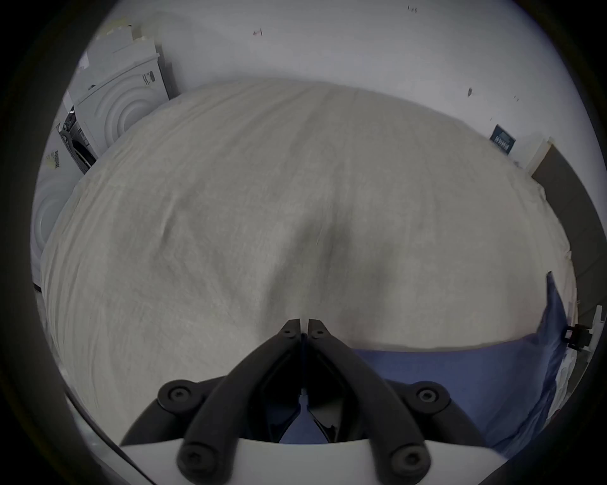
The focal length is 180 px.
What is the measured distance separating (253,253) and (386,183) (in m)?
0.175

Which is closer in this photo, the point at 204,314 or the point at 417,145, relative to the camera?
the point at 204,314

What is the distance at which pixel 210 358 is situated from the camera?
0.111 m

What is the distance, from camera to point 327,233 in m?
0.164

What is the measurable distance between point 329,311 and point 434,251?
0.129 m

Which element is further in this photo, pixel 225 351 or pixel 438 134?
pixel 438 134

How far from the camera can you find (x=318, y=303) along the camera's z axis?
0.135 meters

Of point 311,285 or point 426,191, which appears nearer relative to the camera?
point 311,285

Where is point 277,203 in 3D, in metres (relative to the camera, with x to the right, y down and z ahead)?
(-0.028, -0.041, 0.180)

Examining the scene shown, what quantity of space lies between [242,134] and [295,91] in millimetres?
318

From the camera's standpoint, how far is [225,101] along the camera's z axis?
381 millimetres

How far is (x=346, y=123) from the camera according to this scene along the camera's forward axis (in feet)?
0.922

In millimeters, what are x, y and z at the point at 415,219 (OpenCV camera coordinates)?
(125, -26, 176)

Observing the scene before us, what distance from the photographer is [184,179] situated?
20.3cm

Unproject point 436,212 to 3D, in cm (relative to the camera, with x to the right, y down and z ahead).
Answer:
(16.5, -3.9, 18.3)

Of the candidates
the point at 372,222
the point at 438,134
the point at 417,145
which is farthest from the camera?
the point at 438,134

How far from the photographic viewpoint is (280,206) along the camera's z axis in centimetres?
17.7

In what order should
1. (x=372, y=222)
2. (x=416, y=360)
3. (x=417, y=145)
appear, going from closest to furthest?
(x=416, y=360) → (x=372, y=222) → (x=417, y=145)

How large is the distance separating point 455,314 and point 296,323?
0.158 metres

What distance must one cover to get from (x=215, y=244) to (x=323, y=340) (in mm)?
130

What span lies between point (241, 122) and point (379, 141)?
0.255 m

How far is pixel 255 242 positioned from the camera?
6.26 inches

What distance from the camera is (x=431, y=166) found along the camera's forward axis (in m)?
0.231
